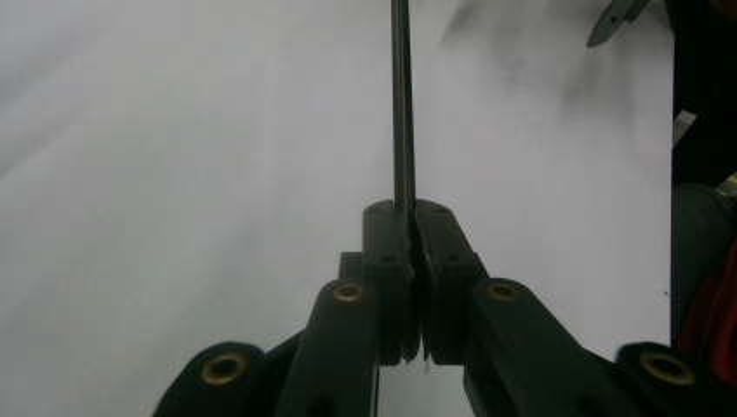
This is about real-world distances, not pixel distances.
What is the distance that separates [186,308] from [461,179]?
143 millimetres

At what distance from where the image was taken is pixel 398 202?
11.9 centimetres

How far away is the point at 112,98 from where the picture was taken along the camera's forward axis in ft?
0.608

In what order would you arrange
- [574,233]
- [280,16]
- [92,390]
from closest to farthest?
1. [92,390]
2. [574,233]
3. [280,16]

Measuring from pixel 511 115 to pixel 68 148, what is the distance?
0.777 feet

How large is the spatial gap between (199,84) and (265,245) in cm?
10.3

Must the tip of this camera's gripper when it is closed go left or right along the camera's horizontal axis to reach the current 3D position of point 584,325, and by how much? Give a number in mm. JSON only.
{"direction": "right", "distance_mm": 88}

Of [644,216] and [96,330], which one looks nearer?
[96,330]

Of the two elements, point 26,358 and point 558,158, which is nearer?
point 26,358

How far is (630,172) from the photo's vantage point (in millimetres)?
227

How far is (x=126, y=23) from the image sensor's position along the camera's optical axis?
21.4cm

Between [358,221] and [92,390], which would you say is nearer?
[92,390]

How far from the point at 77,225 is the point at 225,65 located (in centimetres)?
11.3

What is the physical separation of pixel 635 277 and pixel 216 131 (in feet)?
0.730

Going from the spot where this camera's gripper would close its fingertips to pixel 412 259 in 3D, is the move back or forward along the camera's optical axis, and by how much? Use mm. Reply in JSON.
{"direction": "back", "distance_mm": 18}

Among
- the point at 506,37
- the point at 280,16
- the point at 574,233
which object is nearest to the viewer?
the point at 574,233

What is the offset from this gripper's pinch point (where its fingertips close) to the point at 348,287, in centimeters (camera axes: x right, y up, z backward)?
(-1.4, -0.9, 3.8)

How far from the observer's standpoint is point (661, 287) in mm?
187

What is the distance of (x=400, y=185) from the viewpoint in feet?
0.399

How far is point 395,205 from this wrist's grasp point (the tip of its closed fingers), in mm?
11

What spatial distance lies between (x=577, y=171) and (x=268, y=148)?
0.176 metres

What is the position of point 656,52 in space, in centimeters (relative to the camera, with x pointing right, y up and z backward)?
(23.8, 12.7, -30.7)

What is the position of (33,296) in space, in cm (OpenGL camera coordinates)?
(-12.0, -3.2, -13.4)

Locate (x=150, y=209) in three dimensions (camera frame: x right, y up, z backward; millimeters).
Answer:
(-92, -1, -159)

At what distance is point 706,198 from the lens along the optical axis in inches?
12.35

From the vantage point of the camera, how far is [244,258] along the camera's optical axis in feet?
0.513

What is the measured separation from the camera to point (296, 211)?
172mm
